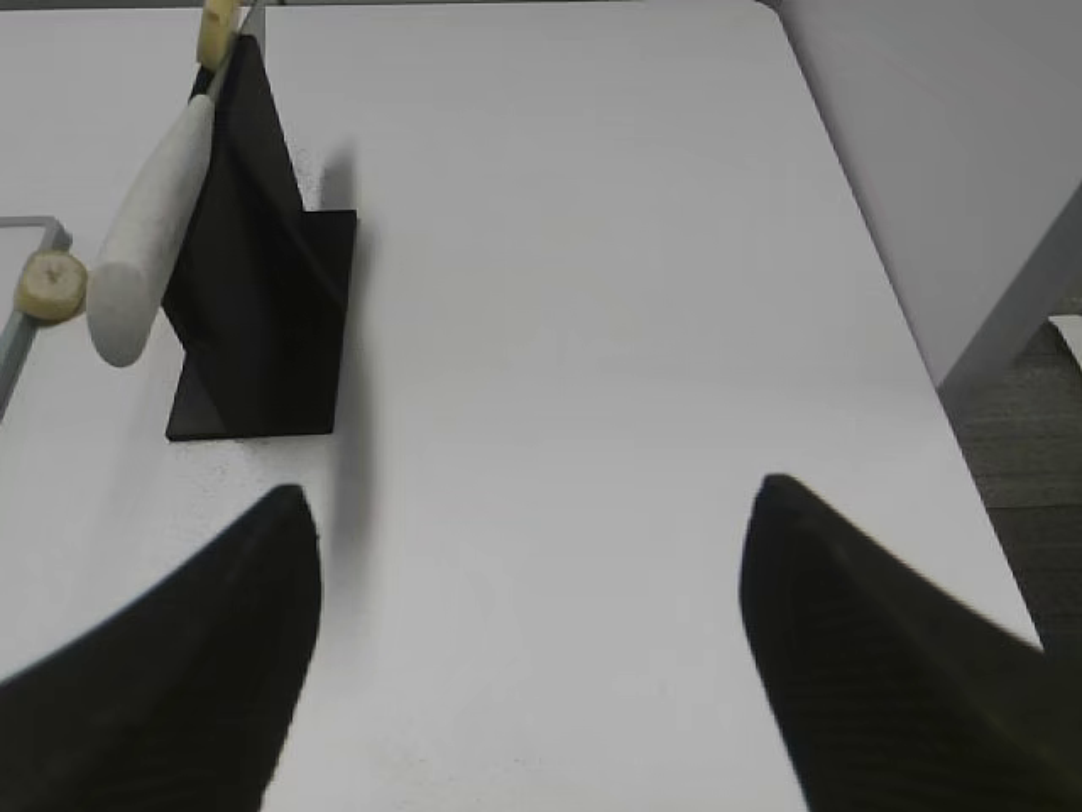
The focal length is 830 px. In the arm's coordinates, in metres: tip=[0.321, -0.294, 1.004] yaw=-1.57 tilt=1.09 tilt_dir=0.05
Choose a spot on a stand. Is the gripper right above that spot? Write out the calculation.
Stand: pixel (256, 288)
Where the gripper would land: below the image
Gap right in the image ≈ -0.140 m
Gap up in the image ≈ 0.215 m
Image right, in the arm's axes = (cos(yaw), sin(yaw)) = (cos(-1.57), sin(-1.57)) = (0.001, -1.000)
Image up, in the arm's axes = (-sin(yaw), cos(yaw)) = (1.000, 0.001)
Move = gap right · image right + gap up · image up = -0.140 · (0.001, -1.000) + 0.215 · (1.000, 0.001) = (0.215, 0.140) m
Goal = tip + move = (0.321, -0.294) + (0.215, 0.140) = (0.536, -0.154) m
Length of the move = √(0.215² + 0.140²) = 0.257 m
Lined up (within 0.02 m)? 0.257 ≥ 0.02, so no
